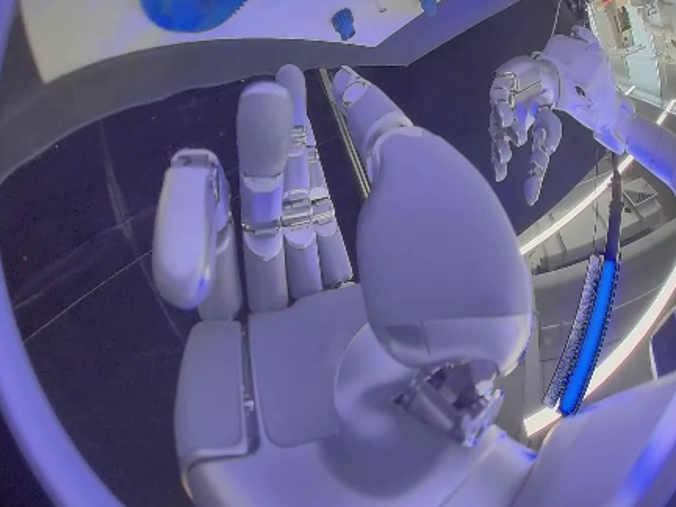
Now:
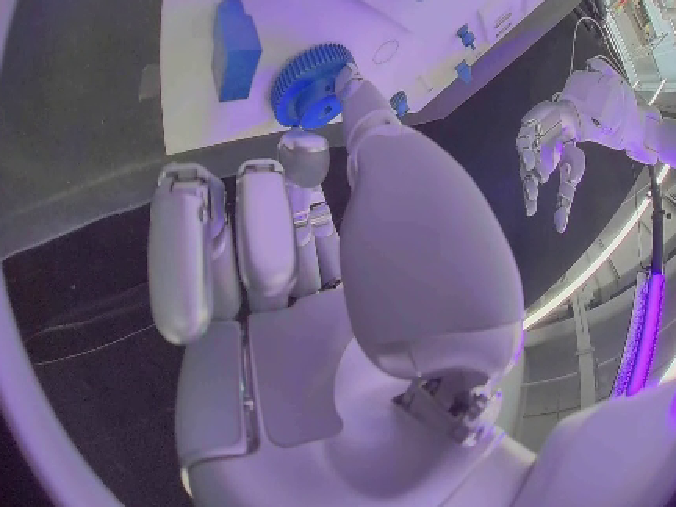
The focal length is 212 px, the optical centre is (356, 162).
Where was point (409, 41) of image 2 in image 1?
out of view
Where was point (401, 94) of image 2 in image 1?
[346, 12]
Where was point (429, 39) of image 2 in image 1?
out of view
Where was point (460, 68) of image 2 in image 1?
out of view
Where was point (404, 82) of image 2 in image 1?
out of view
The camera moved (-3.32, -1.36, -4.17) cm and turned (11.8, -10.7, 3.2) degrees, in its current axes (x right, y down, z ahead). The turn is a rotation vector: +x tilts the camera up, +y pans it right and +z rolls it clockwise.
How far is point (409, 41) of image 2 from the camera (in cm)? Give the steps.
In image 1: out of view, so can't triangulate
Estimated depth ≈ 16.6 cm
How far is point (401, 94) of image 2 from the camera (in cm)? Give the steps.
In image 1: (346, 12)
Lens distortion: too large to triangulate
Estimated depth ≈ 25.6 cm
